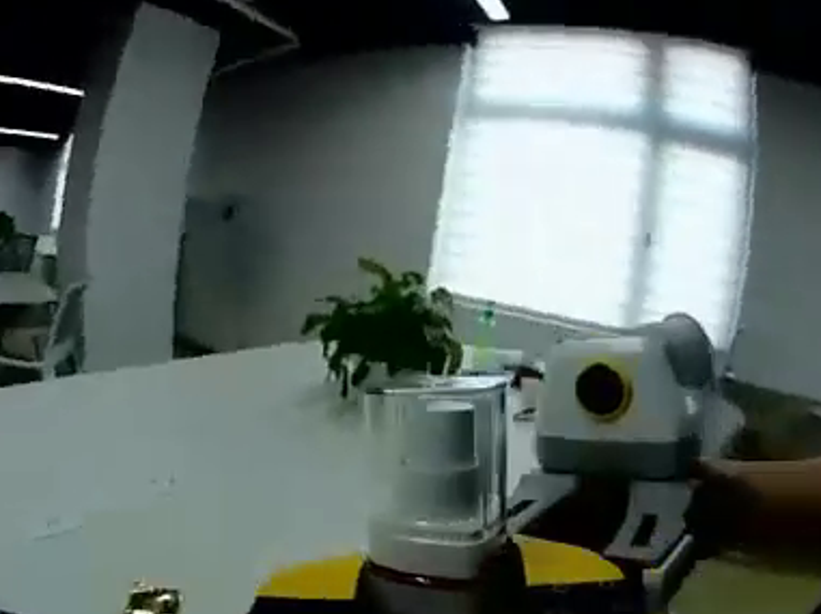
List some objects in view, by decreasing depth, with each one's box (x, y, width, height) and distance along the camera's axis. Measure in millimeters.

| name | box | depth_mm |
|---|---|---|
| white window blind | [431, 28, 321, 319] | 2313 |
| green potted plant | [302, 259, 159, 137] | 1069 |

